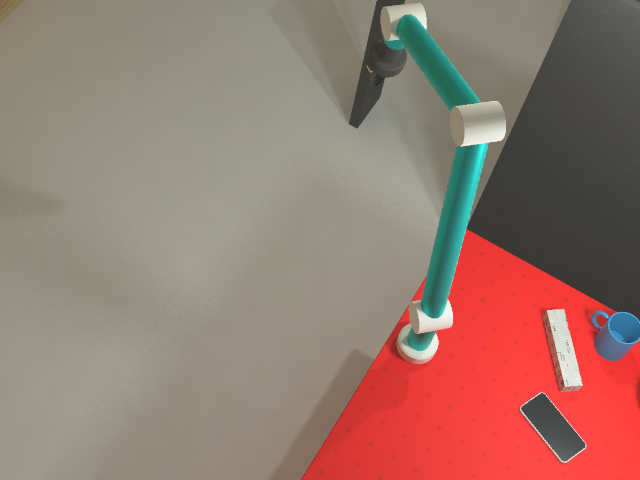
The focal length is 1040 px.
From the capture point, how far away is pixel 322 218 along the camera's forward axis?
337.4 centimetres

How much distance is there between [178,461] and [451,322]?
1.04 m

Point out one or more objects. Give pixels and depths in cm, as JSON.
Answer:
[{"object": "phone", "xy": [552, 427], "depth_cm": 238.5}, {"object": "mug", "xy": [616, 335], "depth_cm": 252.4}]

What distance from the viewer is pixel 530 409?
2401 millimetres

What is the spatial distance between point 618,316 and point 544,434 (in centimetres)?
33.8

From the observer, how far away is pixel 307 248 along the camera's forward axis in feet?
10.87

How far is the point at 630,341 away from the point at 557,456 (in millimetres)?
349

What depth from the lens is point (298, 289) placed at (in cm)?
323.9

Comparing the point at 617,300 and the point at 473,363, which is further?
the point at 617,300

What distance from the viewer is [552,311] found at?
2.50 metres

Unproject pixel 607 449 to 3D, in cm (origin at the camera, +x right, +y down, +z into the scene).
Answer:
(65.7, 47.8, 238.2)

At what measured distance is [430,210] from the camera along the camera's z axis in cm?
343.4

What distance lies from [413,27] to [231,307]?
133.3 cm

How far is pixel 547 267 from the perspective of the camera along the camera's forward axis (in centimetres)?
316.0

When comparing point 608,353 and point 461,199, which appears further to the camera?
point 608,353

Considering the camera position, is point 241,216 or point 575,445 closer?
point 575,445

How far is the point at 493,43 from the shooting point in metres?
3.82

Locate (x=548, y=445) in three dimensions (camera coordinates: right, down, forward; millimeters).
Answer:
(518, 466, 2364)
